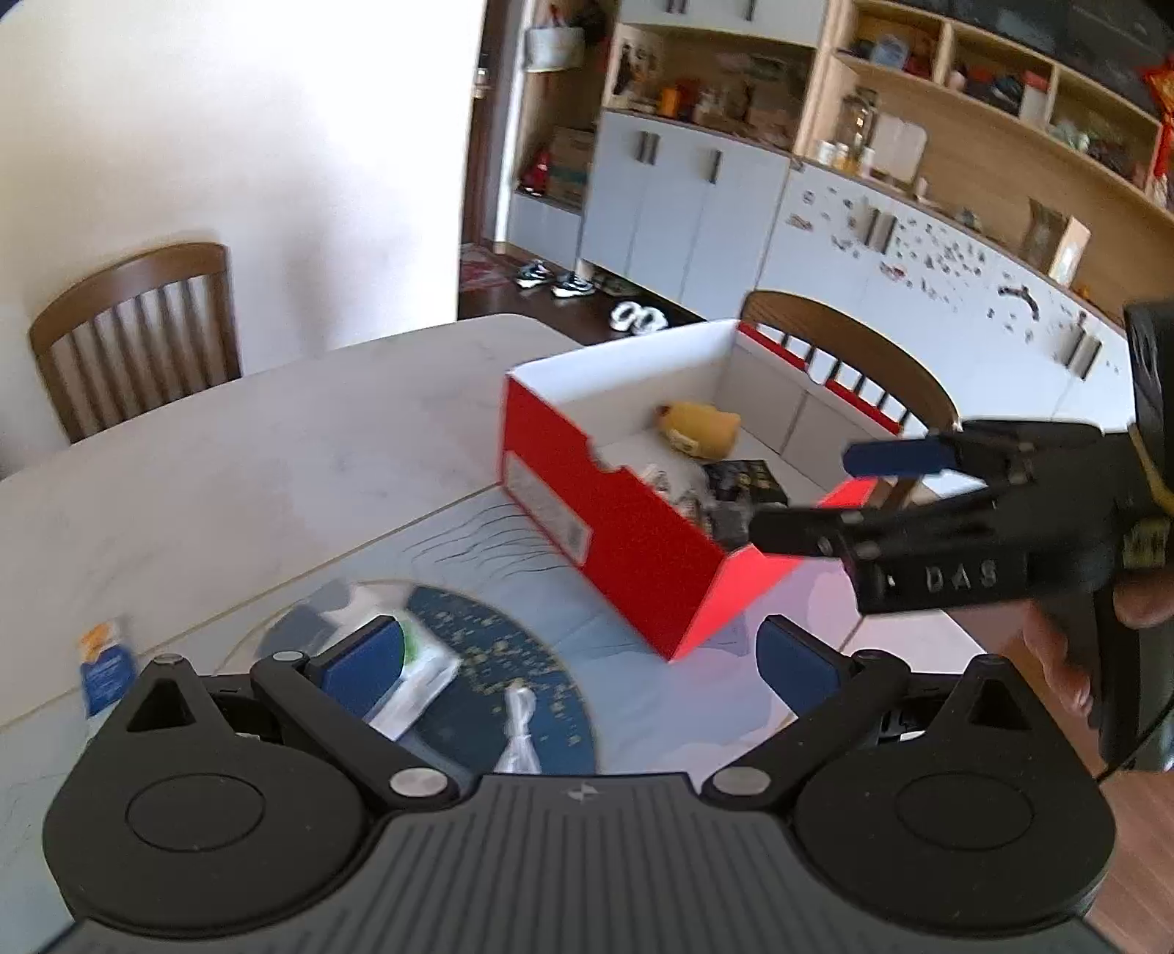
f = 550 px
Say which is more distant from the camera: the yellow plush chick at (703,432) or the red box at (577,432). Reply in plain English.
The yellow plush chick lies farther out.

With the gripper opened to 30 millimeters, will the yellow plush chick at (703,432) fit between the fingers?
No.

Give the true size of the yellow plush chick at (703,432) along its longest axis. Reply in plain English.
Probably 77 millimeters.

